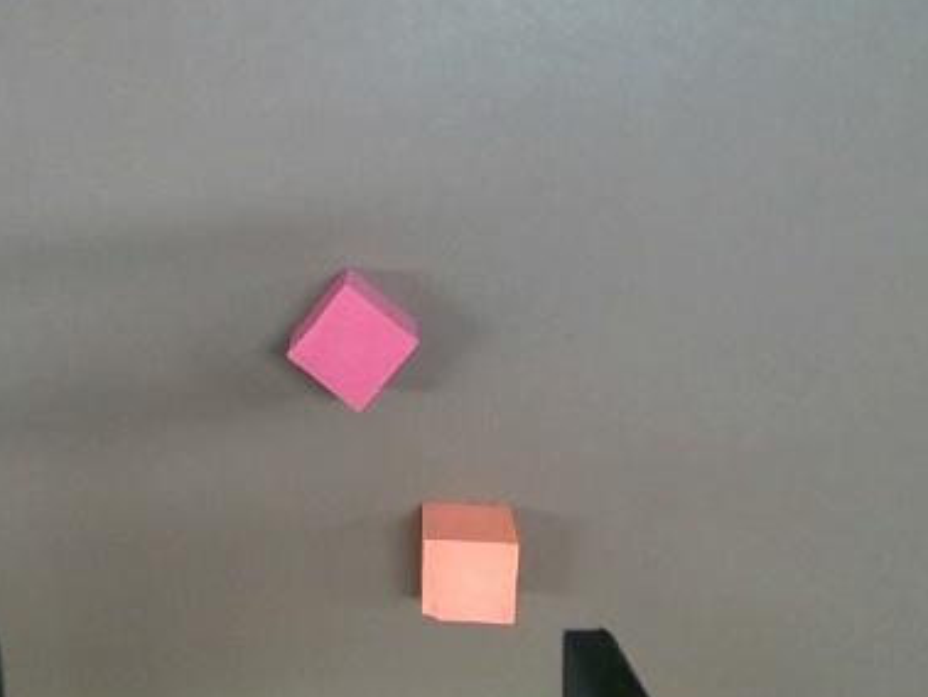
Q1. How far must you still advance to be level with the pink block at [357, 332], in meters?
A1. Estimated 0.43 m.

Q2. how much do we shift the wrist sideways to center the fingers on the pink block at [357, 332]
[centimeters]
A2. About 2 cm to the right, I think.

